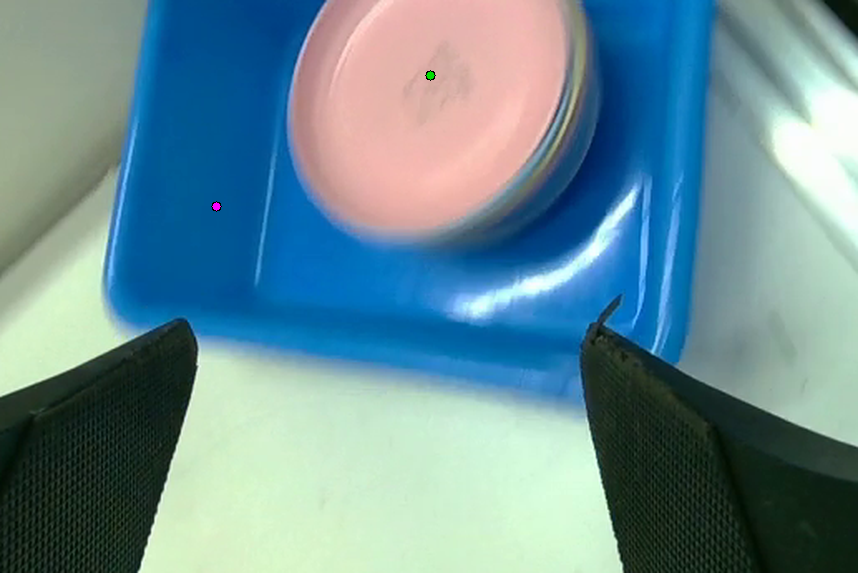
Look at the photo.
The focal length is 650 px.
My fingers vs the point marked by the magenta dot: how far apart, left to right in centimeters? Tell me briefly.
Maybe 15.6 centimetres left.
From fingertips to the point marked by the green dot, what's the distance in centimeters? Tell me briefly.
30.9 centimetres, roughly.
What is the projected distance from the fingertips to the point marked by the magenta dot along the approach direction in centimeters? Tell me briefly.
About 28.7 centimetres along the axis.
